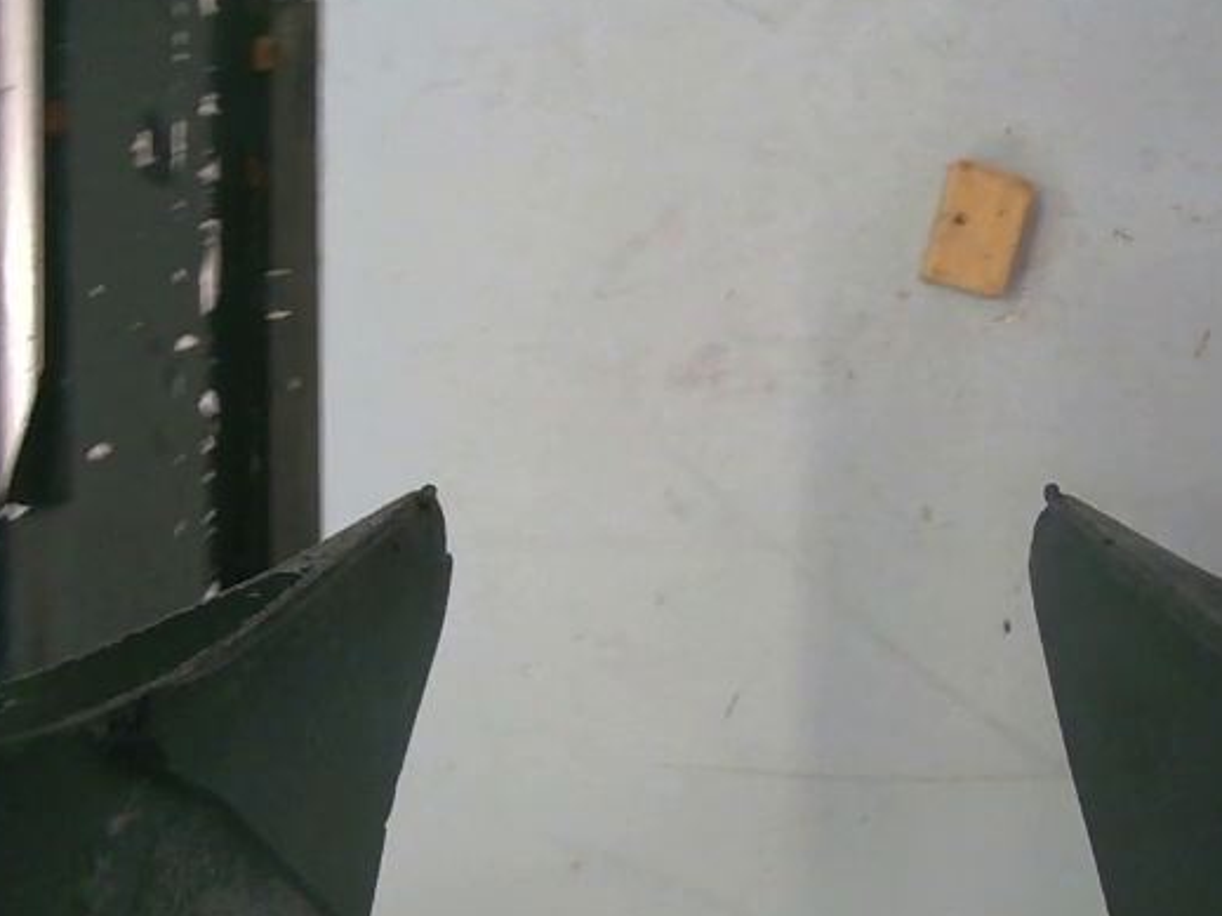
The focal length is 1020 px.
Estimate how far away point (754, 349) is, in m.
0.279
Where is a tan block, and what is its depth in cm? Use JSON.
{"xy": [978, 227], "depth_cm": 26.5}
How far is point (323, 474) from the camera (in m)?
0.281
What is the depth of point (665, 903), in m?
0.286
